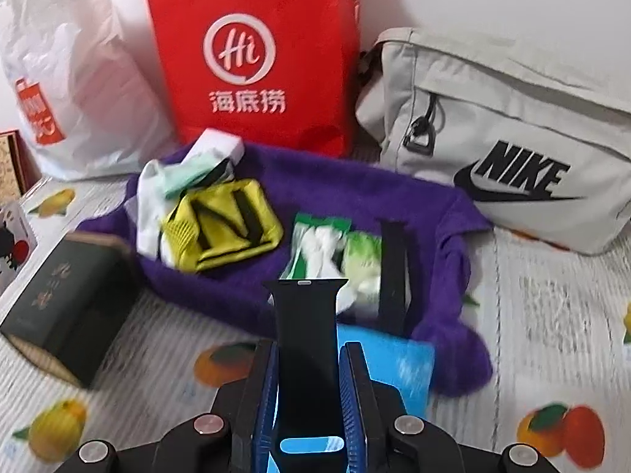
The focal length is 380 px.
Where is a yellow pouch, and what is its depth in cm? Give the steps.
Position in the image: (227, 222)
Endpoints: (166, 239), (272, 210)
Span in the image = √((272 − 166)² + (239 − 210)²) = 110 px
Real span ≈ 10.0 cm
Depth = focal length × real span ÷ span in the image = 380 × 10.0 ÷ 110 = 34.5 cm
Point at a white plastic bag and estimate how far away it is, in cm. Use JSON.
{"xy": [91, 114], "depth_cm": 38.7}
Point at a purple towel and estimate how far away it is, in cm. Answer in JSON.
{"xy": [299, 181], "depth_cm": 42.9}
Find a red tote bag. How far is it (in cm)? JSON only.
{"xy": [255, 29], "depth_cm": 34.7}
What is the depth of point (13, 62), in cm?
32.3
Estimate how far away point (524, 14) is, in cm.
35.1
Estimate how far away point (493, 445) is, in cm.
21.5
